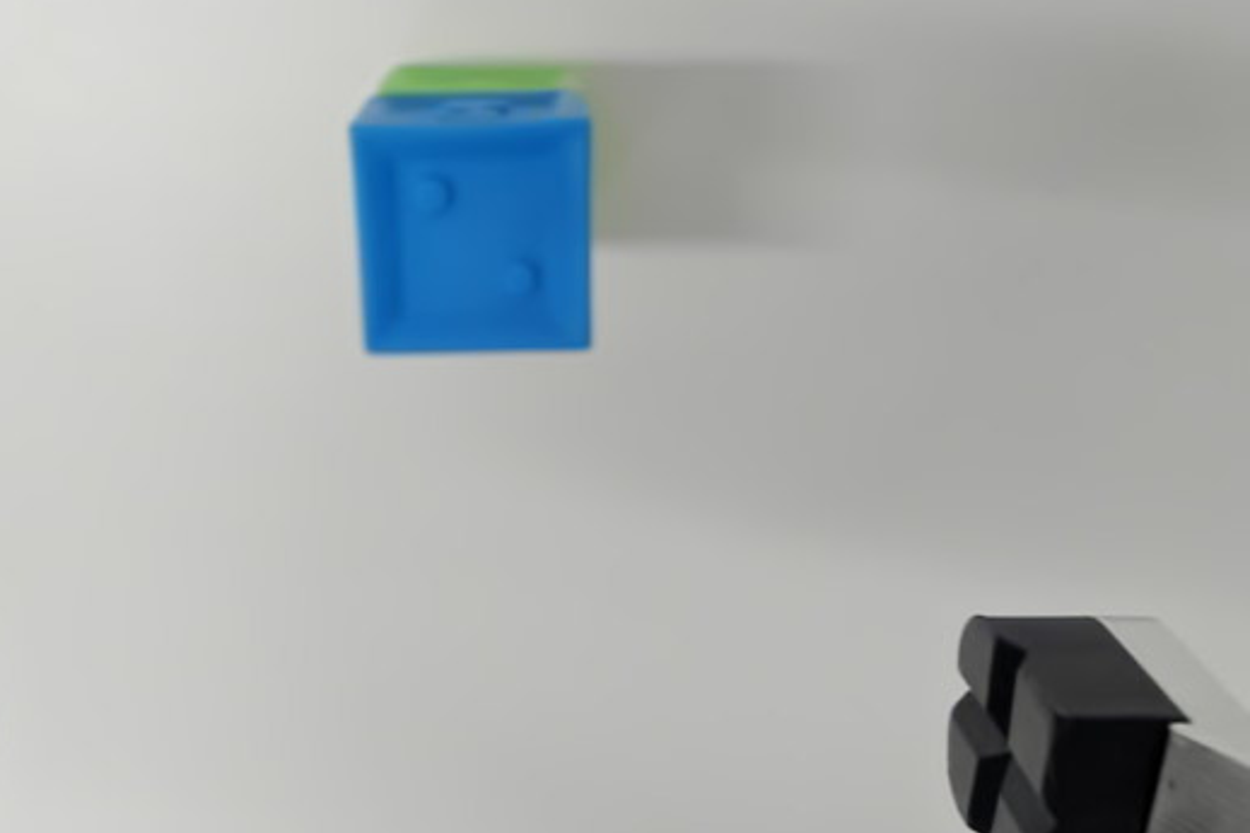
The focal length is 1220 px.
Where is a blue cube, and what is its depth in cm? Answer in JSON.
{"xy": [469, 182], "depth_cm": 27.1}
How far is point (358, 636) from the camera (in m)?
0.420
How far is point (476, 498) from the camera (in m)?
0.405
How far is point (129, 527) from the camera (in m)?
0.408
